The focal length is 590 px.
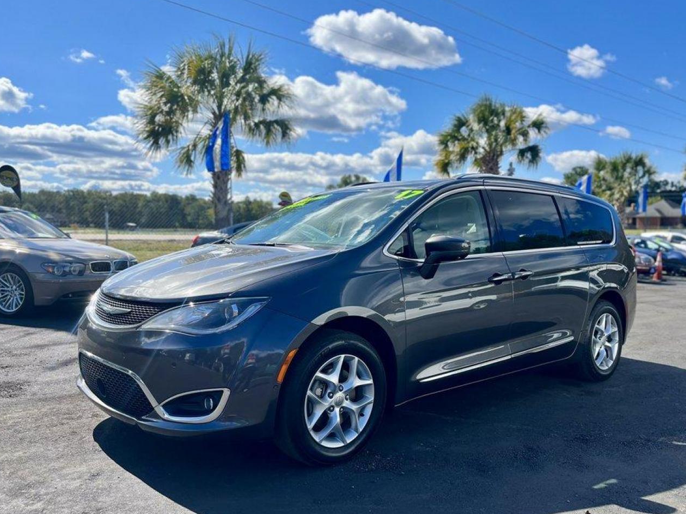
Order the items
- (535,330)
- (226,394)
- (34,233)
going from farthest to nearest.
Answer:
1. (34,233)
2. (535,330)
3. (226,394)

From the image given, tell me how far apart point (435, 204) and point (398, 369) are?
122cm

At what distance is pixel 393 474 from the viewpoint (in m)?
3.36

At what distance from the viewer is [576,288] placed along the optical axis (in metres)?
4.99

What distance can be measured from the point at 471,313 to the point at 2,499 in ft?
9.51

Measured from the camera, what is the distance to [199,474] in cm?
332

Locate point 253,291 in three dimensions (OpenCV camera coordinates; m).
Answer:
(-0.48, 0.18, 3.20)

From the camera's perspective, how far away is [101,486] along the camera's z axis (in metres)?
3.13

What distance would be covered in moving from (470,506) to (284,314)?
1.36m

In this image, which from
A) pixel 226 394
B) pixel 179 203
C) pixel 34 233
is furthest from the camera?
pixel 179 203

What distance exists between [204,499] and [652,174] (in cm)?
4018

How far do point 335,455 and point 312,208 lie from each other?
208 cm

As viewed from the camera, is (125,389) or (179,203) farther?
(179,203)

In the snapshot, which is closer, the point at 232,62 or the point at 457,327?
the point at 457,327

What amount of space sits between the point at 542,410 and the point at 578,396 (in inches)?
24.0

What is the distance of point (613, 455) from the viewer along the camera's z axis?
12.2 ft

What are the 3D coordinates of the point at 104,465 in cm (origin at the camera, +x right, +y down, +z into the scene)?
(-136, 119, 339)

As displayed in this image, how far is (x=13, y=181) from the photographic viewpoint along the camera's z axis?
1383 centimetres

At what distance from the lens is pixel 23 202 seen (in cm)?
1601

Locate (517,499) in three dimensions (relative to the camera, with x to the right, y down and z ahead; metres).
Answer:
(0.91, 1.26, 3.09)

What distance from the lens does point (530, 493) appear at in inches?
125

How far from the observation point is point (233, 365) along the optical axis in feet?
10.0

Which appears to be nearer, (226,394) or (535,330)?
(226,394)
